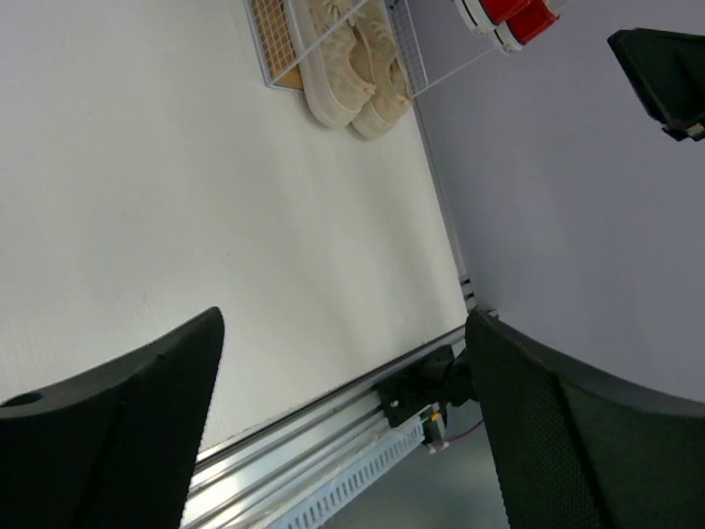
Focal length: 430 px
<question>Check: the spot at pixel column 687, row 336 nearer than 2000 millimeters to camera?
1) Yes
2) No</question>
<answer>1)</answer>
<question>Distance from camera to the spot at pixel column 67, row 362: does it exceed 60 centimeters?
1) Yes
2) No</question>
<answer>2)</answer>
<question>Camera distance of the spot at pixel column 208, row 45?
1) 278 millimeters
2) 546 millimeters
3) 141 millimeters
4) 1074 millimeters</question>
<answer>2)</answer>
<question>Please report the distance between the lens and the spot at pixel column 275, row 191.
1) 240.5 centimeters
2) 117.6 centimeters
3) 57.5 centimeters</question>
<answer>3)</answer>
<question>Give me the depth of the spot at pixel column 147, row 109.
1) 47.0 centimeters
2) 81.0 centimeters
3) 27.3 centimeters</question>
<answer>1)</answer>
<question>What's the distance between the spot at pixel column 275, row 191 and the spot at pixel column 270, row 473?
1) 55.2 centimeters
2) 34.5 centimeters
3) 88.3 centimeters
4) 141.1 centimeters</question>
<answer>2)</answer>
